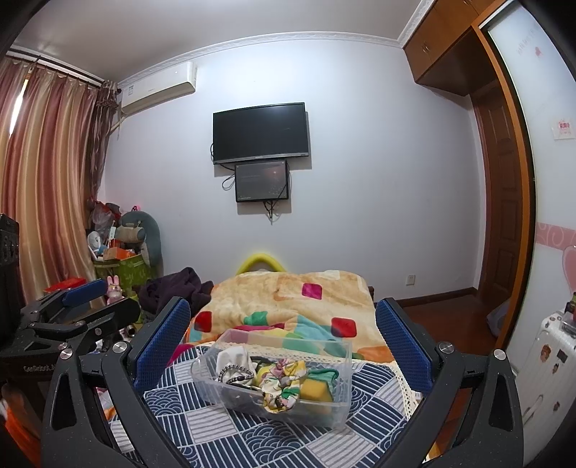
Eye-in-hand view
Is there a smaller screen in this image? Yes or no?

Yes

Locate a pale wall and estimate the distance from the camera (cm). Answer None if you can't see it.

column 360, row 180, 158 centimetres

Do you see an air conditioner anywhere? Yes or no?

Yes

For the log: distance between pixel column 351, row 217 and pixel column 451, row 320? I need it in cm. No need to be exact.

123 centimetres

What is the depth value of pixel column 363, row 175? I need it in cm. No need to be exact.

157 centimetres

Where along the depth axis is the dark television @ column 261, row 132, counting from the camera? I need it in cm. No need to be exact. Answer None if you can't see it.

152 centimetres

